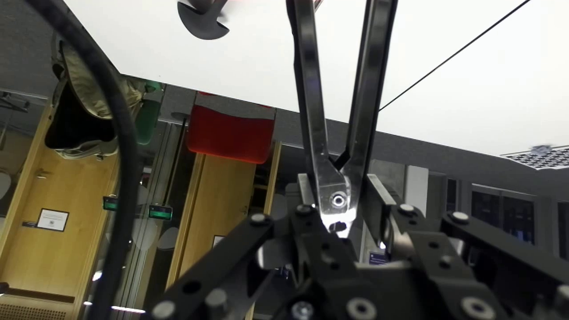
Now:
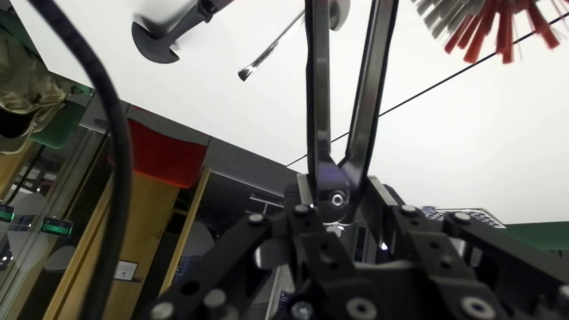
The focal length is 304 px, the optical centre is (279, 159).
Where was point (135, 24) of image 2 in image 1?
[180, 3]
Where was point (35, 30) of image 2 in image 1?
[99, 37]
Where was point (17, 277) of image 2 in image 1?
[139, 256]
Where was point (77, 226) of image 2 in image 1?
[176, 210]
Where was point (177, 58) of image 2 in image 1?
[226, 29]
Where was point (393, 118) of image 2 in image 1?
[488, 42]
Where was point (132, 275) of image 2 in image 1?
hidden
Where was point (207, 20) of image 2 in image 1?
out of view
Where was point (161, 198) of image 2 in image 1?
[240, 176]
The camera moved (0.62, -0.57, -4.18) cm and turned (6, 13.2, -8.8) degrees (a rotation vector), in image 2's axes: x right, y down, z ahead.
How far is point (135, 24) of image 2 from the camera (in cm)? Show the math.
In image 1: (180, 3)
Lens distortion: small
With the camera's turn undone = (180, 3) rotated by (-6, -13.2, 8.8) degrees = (128, 9)
Parallax in y = 9 − 24 = -15 px
Pixels from centre = 9 − 159 = -150 px
Depth = (focal length × move down − pixels from centre × move ahead) / parallax = (304 × (-0.57) − (-150) × (-4.18)) / (-15) = (-173.28 − 627) / (-15) = -800.28 / (-15) = 53.4 cm
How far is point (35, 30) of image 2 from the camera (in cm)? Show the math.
In image 1: (99, 37)
Lens distortion: small
With the camera's turn undone = (99, 37) rotated by (-6, -13.2, 8.8) degrees = (22, 20)
Parallax in x = 22 − 35 = -13 px
Pixels from centre = 22 − 279 = -257 px
Depth = (focal length × move right − pixels from centre × move ahead) / parallax = (304 × 0.62 − (-257) × (-4.18)) / (-13) = (188.48 − 1074.26) / (-13) = -885.78 / (-13) = 68.1 cm
